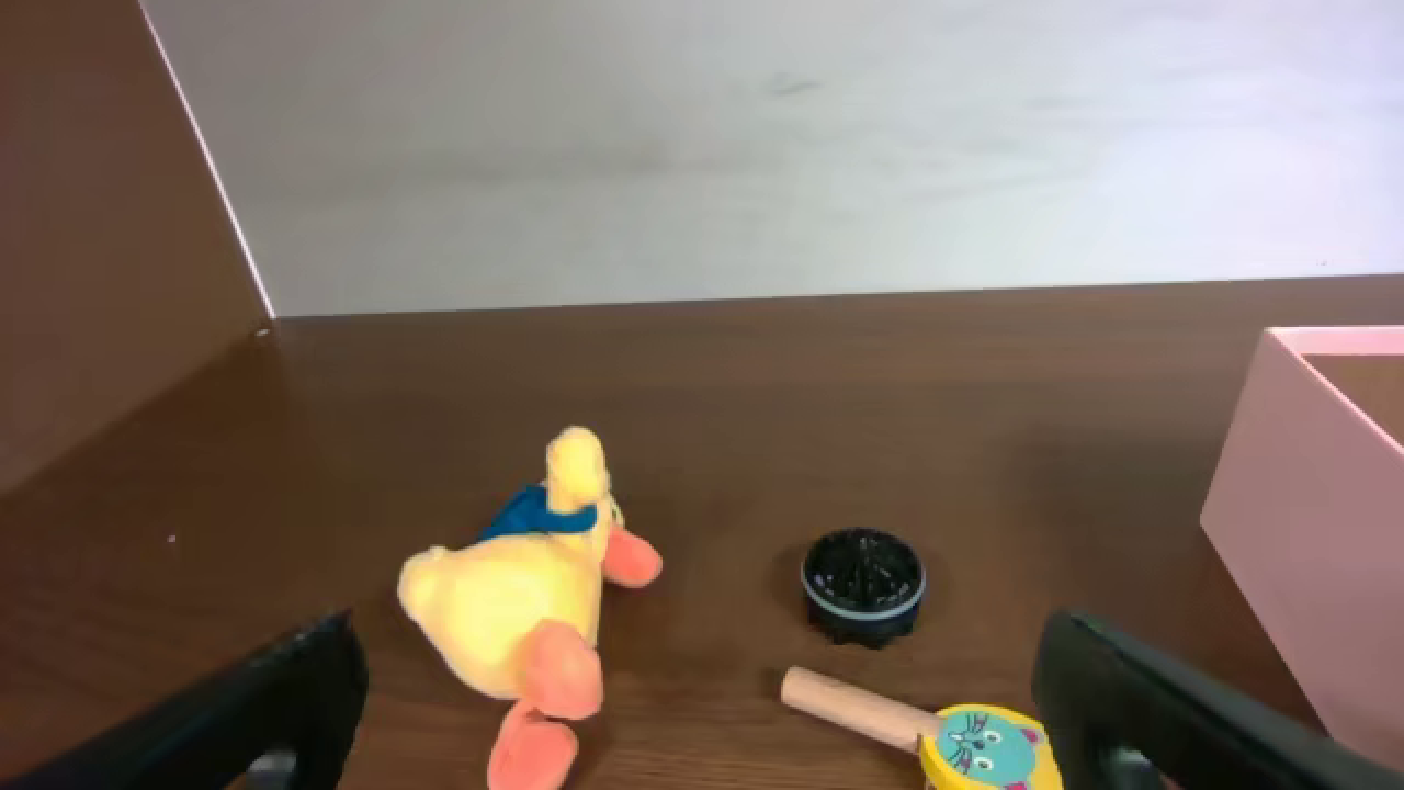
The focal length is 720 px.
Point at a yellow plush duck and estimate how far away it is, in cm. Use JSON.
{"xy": [499, 600], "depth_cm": 26.7}
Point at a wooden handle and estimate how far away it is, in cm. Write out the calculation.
Pixel: (869, 714)
Endpoints: (784, 685), (931, 736)
Size in pixels = sqrt((931 - 784)**2 + (736 - 685)**2) = 156 px
True size ~ 5.6 cm
Distance from the camera = focal length * true size / size in pixels = 720 * 5.6 / 156 = 25.8 cm
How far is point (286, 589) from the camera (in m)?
0.368
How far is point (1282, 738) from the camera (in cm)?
6.0
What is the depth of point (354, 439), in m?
0.494
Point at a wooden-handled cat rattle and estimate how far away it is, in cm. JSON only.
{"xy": [977, 745], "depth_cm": 23.8}
